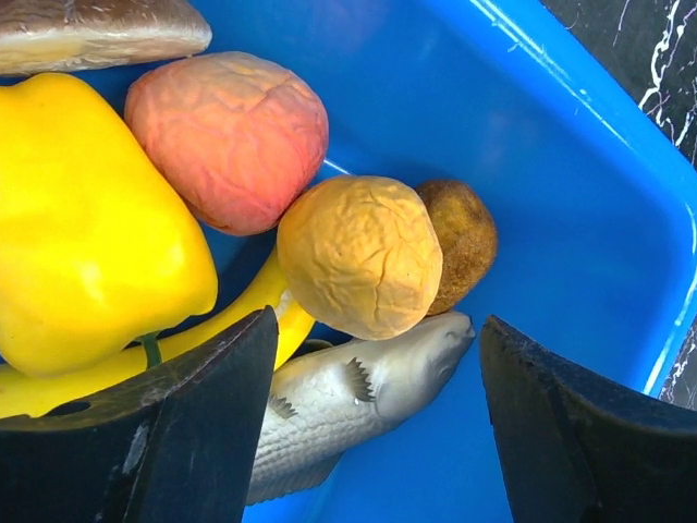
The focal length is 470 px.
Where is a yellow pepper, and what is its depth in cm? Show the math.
Position in the image: (76, 247)
Edges: (1, 86), (122, 349)
Span in the image = sqrt((122 - 1)^2 + (349 - 86)^2) = 289 px
True span ≈ 8.0 cm
Depth = focal length * true span / span in the image = 470 * 8.0 / 289 = 13.0 cm
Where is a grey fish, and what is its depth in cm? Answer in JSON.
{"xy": [353, 387], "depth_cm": 20.2}
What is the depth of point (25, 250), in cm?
12.0
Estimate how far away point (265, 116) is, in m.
0.146
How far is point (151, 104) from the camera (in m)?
0.140
